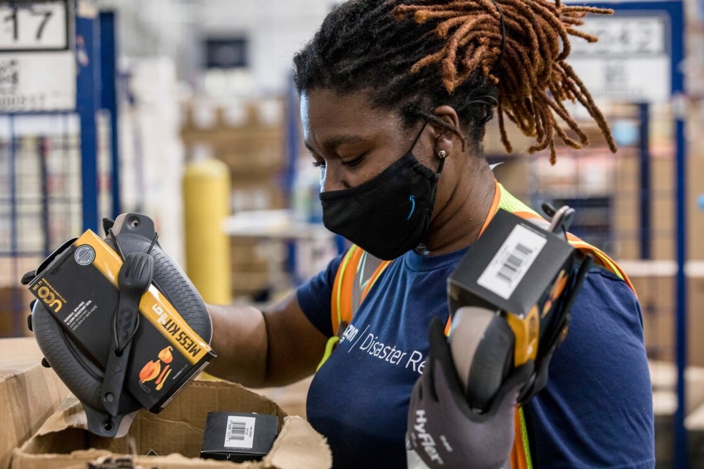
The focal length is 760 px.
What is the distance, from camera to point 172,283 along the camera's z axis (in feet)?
3.85

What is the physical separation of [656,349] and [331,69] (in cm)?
295

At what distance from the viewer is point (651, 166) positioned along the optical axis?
3795mm

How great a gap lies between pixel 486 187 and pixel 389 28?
30 centimetres

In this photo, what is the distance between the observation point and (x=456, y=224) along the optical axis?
1.23m

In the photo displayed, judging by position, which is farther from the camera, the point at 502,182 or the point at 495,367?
the point at 502,182

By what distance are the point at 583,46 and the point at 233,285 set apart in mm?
5210

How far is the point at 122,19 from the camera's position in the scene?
1094 cm

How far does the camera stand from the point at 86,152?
2.29 m

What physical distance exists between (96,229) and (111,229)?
122 centimetres

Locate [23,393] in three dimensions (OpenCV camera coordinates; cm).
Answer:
(-49, 24, 114)

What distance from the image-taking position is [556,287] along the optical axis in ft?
2.95

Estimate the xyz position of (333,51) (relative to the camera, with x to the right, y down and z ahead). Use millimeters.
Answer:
(-29, -288, 1195)

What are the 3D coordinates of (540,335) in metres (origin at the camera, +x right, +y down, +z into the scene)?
(0.23, 0.12, 0.91)

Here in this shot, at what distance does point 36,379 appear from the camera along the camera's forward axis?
3.90 ft

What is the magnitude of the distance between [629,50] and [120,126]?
6.65ft

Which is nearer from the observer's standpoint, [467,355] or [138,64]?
[467,355]

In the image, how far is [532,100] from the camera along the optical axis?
4.39 feet

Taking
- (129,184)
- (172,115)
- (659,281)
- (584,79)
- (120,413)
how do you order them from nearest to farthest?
(120,413), (584,79), (659,281), (129,184), (172,115)

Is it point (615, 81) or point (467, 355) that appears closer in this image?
point (467, 355)

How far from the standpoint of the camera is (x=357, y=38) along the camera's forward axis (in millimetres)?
1192

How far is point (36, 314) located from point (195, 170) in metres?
4.83

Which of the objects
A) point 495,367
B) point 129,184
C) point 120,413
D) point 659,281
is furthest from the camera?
point 129,184
